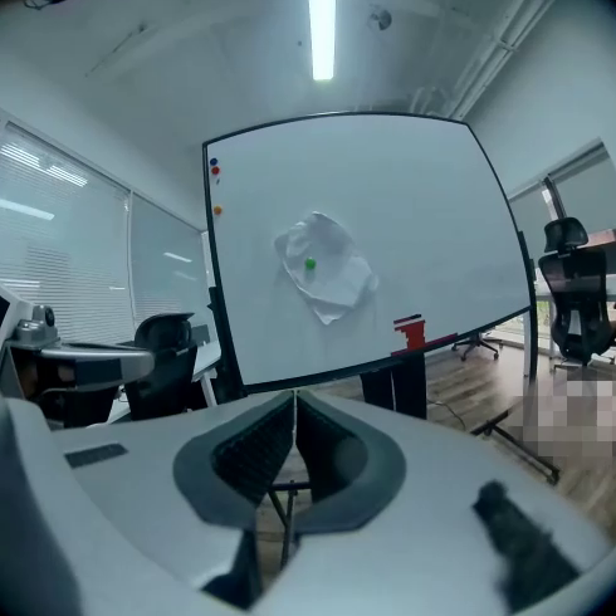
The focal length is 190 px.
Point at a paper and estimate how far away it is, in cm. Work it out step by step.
Location: (340, 279)
Opposite edges: (297, 222), (354, 307)
Apparent size = √((354 - 297)² + (307 - 222)²) = 102 px
Actual size ≈ 29.3 cm
Distance = focal length · actual size / apparent size = 190 · 29.3 / 102 = 54.6 cm
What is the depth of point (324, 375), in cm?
51.9
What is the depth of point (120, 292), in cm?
119.2
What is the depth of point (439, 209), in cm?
50.8
